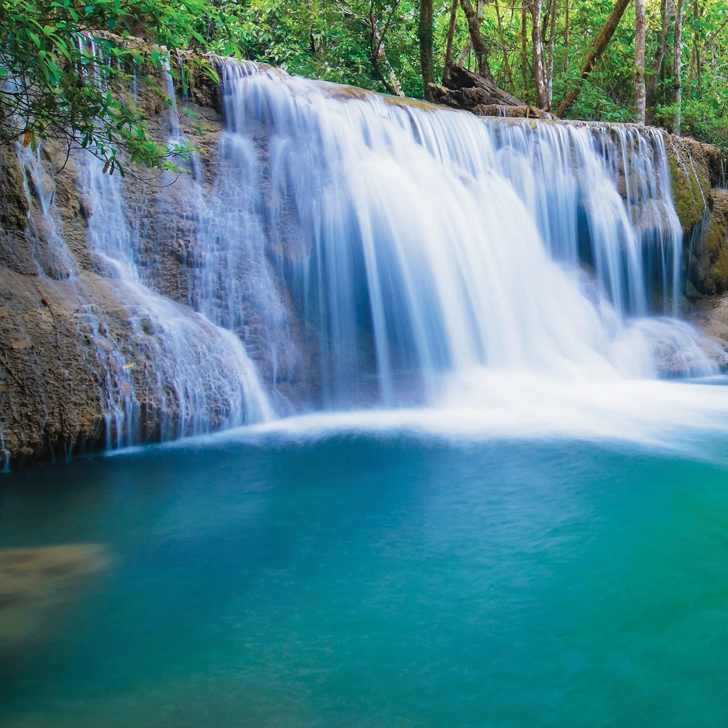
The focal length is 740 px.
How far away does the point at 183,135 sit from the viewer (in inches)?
307

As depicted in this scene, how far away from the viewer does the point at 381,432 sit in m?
6.59

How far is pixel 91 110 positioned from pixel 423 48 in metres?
12.3

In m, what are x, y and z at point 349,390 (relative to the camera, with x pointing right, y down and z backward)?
(-0.14, 0.26, -7.72)

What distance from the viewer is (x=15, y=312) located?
5.59 m

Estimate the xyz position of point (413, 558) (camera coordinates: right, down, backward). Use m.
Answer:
(0.26, 0.99, -3.88)

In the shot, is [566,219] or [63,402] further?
[566,219]

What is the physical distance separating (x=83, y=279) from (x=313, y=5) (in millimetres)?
12059

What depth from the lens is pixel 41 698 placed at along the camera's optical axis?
8.88ft

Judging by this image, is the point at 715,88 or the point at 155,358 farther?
the point at 715,88

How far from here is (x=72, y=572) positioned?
3774 mm

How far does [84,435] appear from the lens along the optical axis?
5738 mm

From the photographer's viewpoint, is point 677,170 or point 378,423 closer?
point 378,423

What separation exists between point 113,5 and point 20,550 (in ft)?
9.85

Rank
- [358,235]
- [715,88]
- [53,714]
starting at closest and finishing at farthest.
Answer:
1. [53,714]
2. [358,235]
3. [715,88]

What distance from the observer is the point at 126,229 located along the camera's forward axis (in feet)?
23.0

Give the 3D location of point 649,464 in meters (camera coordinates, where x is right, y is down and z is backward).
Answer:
(2.10, 0.74, -5.42)

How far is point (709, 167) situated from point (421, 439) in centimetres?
903

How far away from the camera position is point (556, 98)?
15.3 meters

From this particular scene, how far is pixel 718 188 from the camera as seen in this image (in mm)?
12842

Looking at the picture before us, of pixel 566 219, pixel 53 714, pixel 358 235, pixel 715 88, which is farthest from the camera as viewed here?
pixel 715 88

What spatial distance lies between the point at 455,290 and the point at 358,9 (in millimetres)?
9598

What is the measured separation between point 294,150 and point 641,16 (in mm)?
9467
